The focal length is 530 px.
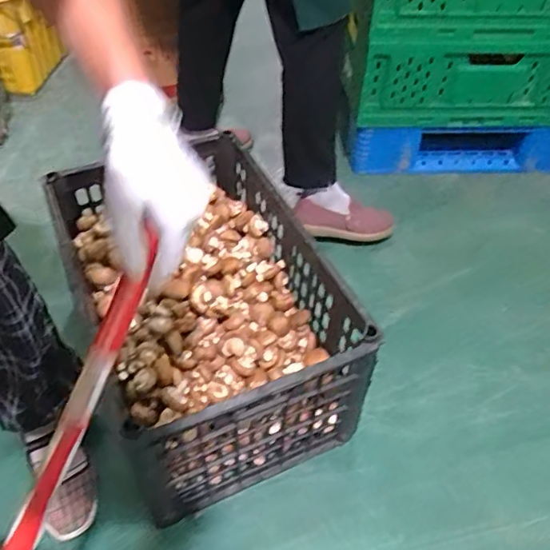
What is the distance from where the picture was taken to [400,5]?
1.15 metres

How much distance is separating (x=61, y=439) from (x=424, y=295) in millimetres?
907

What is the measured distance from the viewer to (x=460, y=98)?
4.148 ft

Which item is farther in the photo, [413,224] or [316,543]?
[413,224]

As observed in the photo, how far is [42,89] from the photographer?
5.293ft

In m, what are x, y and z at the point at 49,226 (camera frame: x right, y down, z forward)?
(-0.625, -0.134, 1.474)

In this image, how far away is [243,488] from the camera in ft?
2.84

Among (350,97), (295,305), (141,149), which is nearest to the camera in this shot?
(141,149)

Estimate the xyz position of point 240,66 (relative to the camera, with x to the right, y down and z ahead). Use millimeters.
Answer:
(-95, -569, 1456)

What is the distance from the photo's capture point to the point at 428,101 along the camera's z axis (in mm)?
1285

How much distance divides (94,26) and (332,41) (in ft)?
2.31

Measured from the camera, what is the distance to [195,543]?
2.643 ft

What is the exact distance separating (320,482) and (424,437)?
199 millimetres

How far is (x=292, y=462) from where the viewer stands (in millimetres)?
883

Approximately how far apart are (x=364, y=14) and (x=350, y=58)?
0.14 metres

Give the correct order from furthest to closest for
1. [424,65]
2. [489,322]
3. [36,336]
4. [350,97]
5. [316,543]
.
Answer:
[350,97] → [424,65] → [489,322] → [316,543] → [36,336]

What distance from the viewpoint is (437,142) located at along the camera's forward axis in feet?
4.48

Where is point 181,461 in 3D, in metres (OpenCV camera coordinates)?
(-0.127, 0.255, 0.728)

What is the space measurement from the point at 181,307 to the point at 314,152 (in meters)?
0.43

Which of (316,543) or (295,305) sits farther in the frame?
(295,305)

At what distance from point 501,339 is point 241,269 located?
539mm

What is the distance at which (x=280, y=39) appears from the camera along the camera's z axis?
1.00 meters

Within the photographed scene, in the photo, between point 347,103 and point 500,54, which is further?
point 347,103
